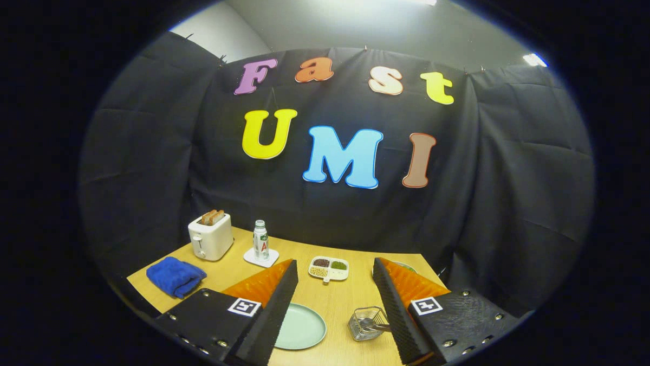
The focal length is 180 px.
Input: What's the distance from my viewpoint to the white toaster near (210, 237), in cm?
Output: 53.6 centimeters.
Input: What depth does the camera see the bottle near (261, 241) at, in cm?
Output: 61.4 centimeters.
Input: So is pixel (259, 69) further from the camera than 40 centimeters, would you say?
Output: Yep.
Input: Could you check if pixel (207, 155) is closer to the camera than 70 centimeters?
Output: Nope.
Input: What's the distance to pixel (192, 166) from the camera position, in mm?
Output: 1023 millimeters.
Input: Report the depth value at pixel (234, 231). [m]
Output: 0.891 meters.
